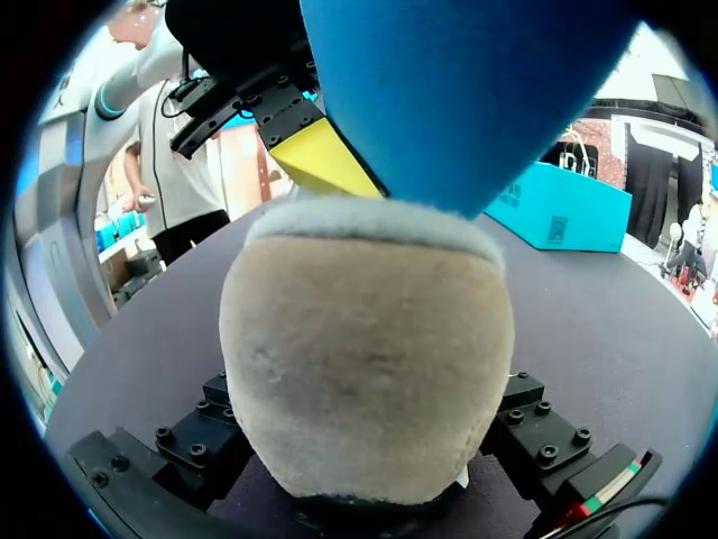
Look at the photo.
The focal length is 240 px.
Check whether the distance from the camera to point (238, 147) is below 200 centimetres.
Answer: No.
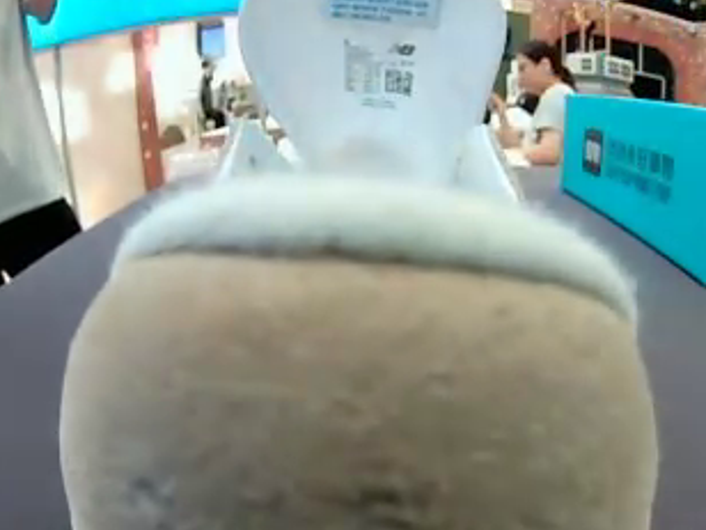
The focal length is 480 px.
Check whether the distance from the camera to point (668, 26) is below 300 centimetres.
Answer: No.
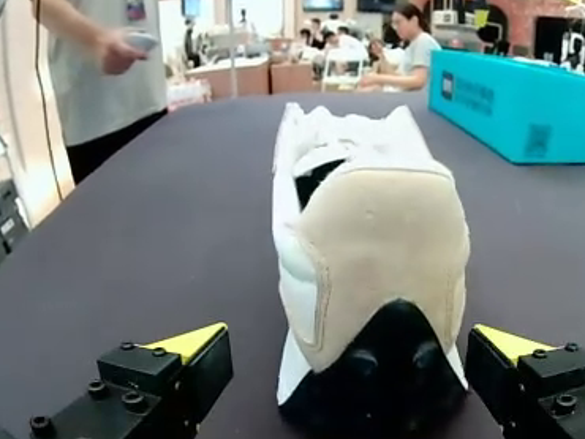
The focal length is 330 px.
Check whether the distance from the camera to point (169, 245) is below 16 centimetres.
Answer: No.
